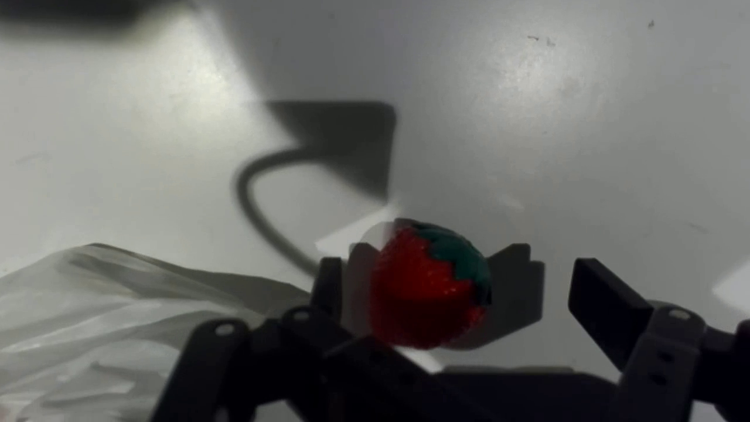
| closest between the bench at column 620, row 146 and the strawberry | strawberry |
